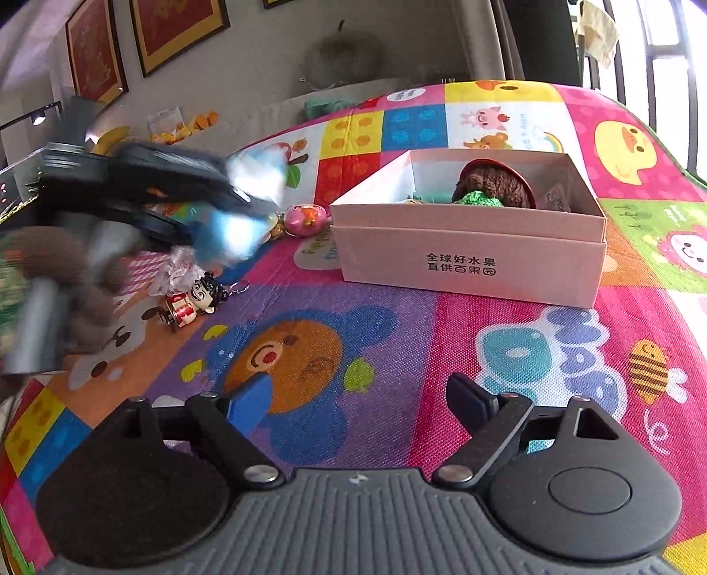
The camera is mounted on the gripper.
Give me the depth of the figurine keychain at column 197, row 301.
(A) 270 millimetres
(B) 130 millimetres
A
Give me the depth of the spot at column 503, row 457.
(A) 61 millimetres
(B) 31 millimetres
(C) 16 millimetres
A
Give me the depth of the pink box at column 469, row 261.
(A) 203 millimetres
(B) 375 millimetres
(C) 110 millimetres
A
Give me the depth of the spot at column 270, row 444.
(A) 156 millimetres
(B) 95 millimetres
A
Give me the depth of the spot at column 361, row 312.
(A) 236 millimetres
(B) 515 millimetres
A
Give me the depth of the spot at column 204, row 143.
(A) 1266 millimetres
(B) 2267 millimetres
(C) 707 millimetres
A
